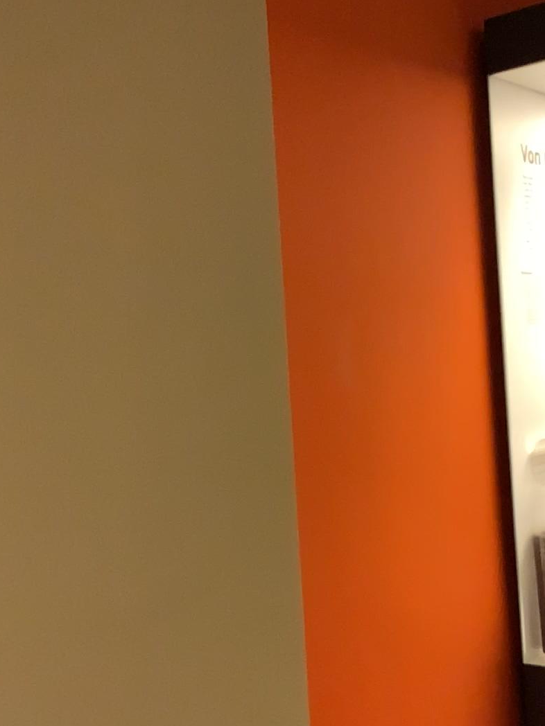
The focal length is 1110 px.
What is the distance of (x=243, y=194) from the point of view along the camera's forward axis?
1397 mm

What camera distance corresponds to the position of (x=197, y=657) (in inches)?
51.6

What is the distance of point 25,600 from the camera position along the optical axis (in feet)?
3.74

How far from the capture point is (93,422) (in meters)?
1.21

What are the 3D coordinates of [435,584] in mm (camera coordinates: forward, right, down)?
(1869, 277, 375)

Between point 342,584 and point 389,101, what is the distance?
799mm

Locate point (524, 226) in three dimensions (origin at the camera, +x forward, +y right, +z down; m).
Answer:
(2.11, 0.48, -0.26)

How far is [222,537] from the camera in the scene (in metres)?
1.35

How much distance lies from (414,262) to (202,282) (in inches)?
25.4

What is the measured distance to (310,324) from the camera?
5.54ft

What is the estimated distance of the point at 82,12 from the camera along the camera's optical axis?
123 cm

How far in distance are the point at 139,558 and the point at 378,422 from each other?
63 centimetres

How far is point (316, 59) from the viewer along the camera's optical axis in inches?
67.9

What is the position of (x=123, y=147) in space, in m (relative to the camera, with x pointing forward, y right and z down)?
(1.27, -0.17, -0.24)

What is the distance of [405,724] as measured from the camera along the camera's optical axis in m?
1.78
